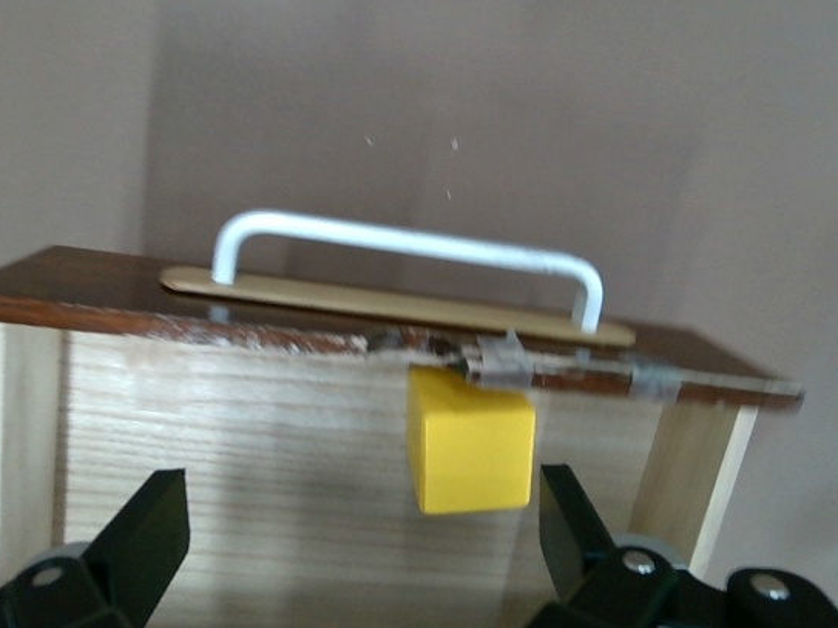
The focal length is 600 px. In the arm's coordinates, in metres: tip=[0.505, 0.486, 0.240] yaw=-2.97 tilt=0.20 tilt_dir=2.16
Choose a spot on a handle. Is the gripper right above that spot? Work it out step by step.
Handle: pixel (437, 246)
Going straight down, the gripper lands at: (353, 244)
Offset right in the image ≈ 0.033 m
Offset up in the image ≈ 0.040 m
Image right, in the arm's axes = (cos(yaw), sin(yaw)) = (cos(-2.97), sin(-2.97)) = (-0.985, -0.171)
Image up, in the arm's axes = (-sin(yaw), cos(yaw)) = (0.171, -0.985)
Move = offset right * image right + offset up * image up = 0.033 * (-0.985, -0.171) + 0.040 * (0.171, -0.985) = (-0.026, -0.045) m
New position = tip + move = (0.505, 0.486) + (-0.026, -0.045) = (0.479, 0.441) m
Distance to move = sqrt((-0.026)^2 + (-0.045)^2) = 0.052 m
Lined up (within 0.02 m)? 0.052 >= 0.02, so no
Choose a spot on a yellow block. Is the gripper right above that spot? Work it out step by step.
Yellow block: pixel (471, 435)
Going straight down, the gripper lands at: (353, 244)
Offset right in the image ≈ 0.044 m
Offset up in the image ≈ -0.035 m
Image right, in the arm's axes = (cos(yaw), sin(yaw)) = (cos(-2.97), sin(-2.97)) = (-0.985, -0.171)
Image up, in the arm's axes = (-sin(yaw), cos(yaw)) = (0.171, -0.985)
Move = offset right * image right + offset up * image up = 0.044 * (-0.985, -0.171) + (-0.035) * (0.171, -0.985) = (-0.049, 0.027) m
New position = tip + move = (0.505, 0.486) + (-0.049, 0.027) = (0.456, 0.513) m
Distance to move = sqrt((-0.049)^2 + 0.027^2) = 0.056 m
Lined up (within 0.02 m)? 0.056 >= 0.02, so no
